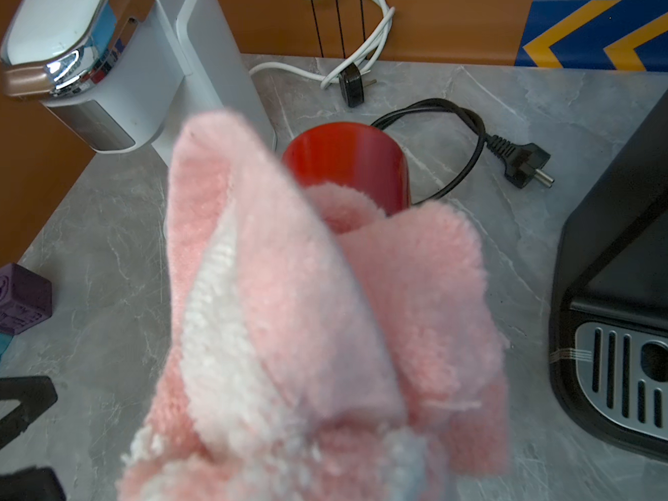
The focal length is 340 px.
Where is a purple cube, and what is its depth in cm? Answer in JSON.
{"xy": [12, 295], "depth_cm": 40.3}
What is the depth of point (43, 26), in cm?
22.9
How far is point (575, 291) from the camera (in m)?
0.272
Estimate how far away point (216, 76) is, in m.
0.332
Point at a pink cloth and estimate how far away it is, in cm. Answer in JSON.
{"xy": [331, 388], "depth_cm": 5.1}
